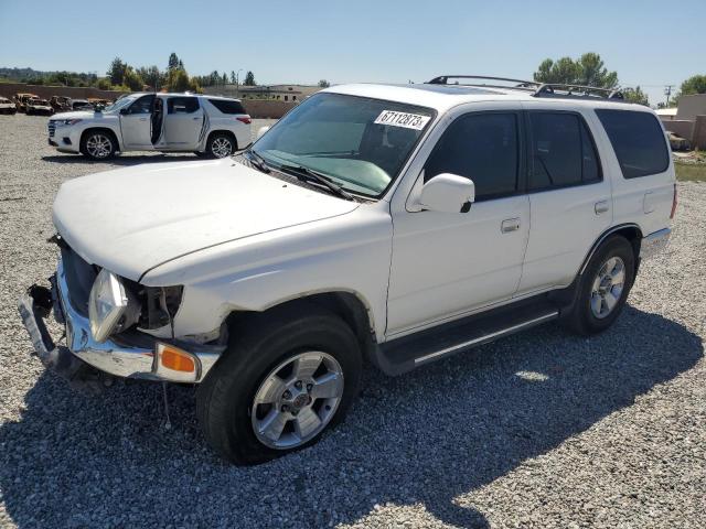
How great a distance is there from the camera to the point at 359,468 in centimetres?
305

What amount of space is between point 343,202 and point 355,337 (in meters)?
0.75

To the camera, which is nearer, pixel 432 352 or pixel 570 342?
pixel 432 352

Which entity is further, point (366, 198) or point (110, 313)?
point (366, 198)

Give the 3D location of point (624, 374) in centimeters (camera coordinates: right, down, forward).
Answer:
(207, 84, 434)

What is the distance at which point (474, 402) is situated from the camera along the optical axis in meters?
3.78

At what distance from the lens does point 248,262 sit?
2.59m

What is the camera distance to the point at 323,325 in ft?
9.49

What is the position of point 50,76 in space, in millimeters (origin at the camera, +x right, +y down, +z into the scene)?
(-39396, -24470, 73938)

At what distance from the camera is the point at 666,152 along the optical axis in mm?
5008

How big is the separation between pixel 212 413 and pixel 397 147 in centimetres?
182

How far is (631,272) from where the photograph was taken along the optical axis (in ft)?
16.2

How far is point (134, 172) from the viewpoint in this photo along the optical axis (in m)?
3.80

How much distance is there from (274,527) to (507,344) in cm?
271

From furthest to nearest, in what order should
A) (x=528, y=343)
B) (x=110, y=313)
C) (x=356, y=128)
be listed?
(x=528, y=343)
(x=356, y=128)
(x=110, y=313)

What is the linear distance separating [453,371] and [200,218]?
2246 mm

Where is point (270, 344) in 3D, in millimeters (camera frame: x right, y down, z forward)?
(-394, 384, 2727)

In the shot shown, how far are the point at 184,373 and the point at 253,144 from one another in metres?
2.18

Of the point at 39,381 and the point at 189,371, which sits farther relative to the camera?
the point at 39,381

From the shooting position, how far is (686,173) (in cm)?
1838

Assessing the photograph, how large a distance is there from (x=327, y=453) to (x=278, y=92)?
62401 millimetres

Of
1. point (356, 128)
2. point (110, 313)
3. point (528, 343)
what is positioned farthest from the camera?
point (528, 343)

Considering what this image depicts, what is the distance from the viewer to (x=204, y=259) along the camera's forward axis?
250cm
